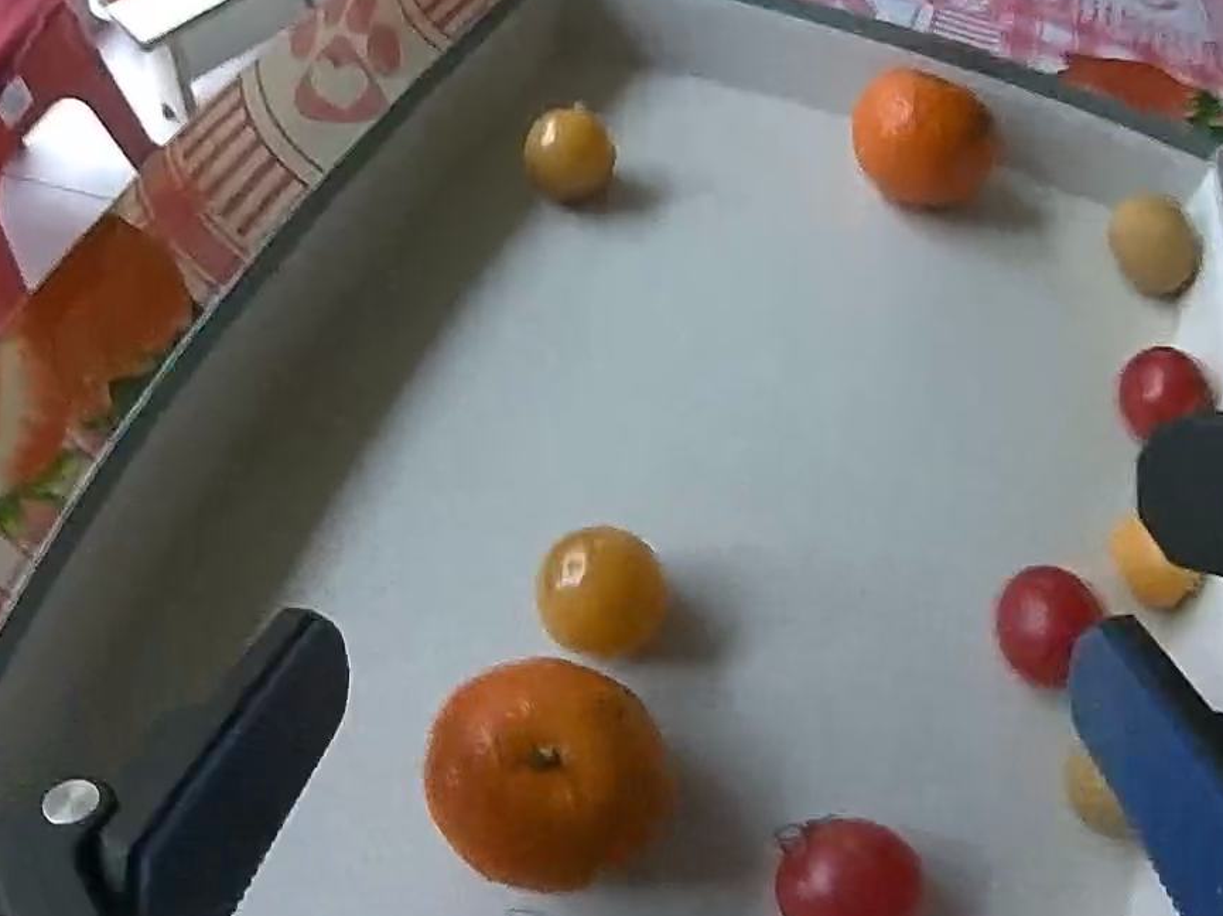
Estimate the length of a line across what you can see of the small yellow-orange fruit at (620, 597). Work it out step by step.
Actual span ≈ 2.3 cm
Edges: (537, 569), (667, 613)
Apparent span = √((667 − 537)² + (613 − 569)²) = 137 px
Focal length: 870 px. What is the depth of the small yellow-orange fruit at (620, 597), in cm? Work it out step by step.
Distance from the camera = focal length × actual span ÷ apparent span = 870 × 2.3 ÷ 137 = 14.6 cm
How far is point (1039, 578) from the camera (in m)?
0.150
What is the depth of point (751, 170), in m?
0.233
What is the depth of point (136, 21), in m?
0.915
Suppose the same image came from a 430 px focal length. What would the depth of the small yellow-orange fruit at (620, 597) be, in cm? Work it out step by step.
Distance from the camera = focal length × actual span ÷ apparent span = 430 × 2.3 ÷ 137 = 7.2 cm
